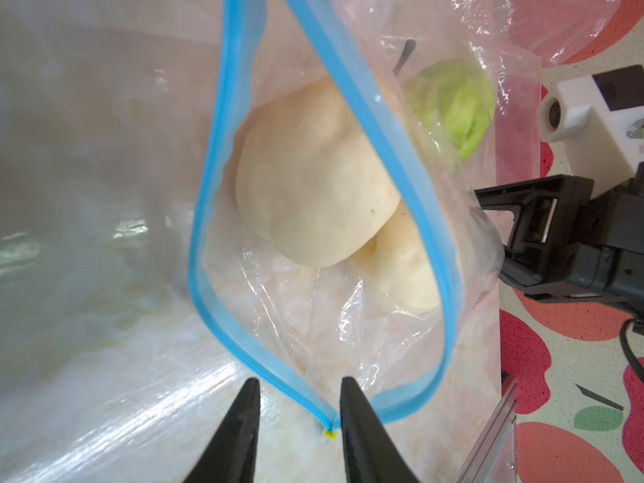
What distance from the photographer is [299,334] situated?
16.9 cm

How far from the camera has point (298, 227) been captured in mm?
101

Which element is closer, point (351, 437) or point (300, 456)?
point (351, 437)

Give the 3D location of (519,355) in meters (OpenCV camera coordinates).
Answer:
(0.323, 0.176, 0.474)

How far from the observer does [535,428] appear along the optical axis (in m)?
0.488

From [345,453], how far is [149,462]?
0.093 meters

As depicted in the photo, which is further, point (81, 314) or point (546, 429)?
point (546, 429)

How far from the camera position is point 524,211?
0.178m

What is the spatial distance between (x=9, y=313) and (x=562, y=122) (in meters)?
0.290

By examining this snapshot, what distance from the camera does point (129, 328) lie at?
0.108m

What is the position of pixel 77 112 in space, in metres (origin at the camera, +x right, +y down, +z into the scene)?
(-0.090, -0.044, 0.091)

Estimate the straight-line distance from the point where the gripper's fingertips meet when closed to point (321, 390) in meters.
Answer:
0.100

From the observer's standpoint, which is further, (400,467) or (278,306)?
(278,306)

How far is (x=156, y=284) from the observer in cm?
11.4

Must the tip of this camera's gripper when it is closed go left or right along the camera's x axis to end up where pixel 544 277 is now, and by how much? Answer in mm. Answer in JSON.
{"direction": "right", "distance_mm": 127}

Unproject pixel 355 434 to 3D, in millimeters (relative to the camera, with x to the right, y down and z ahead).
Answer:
(9, 49, 75)

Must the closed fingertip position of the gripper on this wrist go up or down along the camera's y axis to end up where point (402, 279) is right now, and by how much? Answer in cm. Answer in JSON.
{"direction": "up", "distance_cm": 3.0}

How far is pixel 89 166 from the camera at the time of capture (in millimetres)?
95

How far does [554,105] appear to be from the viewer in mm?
188

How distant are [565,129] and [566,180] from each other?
0.148ft

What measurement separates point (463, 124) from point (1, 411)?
0.748ft

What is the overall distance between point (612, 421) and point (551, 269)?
434mm

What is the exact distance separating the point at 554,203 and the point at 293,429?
0.201 m

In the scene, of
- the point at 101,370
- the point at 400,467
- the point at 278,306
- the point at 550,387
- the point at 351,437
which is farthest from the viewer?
the point at 550,387

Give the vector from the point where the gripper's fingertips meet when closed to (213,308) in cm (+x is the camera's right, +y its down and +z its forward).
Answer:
(-4.7, -1.8, 3.5)

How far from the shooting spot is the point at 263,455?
158mm

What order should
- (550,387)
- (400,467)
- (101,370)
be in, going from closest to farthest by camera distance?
(400,467)
(101,370)
(550,387)
